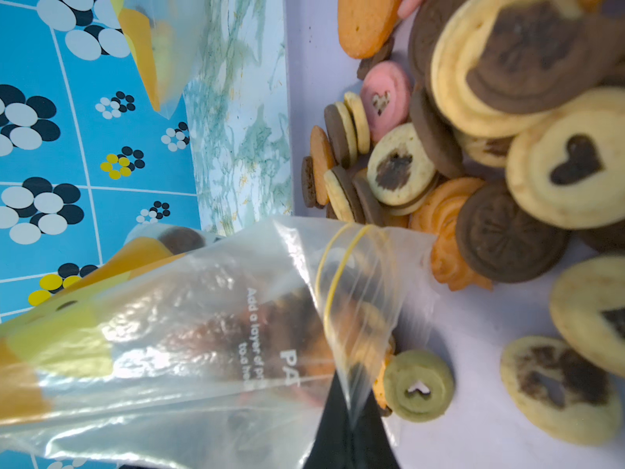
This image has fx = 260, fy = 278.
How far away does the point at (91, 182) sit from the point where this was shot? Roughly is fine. 22 inches
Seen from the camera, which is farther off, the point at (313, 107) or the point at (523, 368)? the point at (313, 107)
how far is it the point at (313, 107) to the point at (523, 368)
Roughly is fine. 6 inches
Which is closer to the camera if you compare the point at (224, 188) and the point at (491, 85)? the point at (491, 85)
